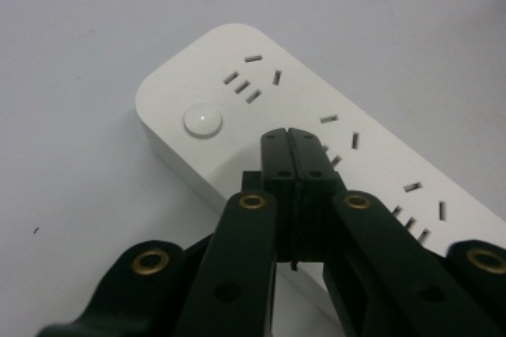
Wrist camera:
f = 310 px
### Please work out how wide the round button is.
1.4 cm

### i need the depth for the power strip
12.7 cm

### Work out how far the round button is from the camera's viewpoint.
11.8 cm

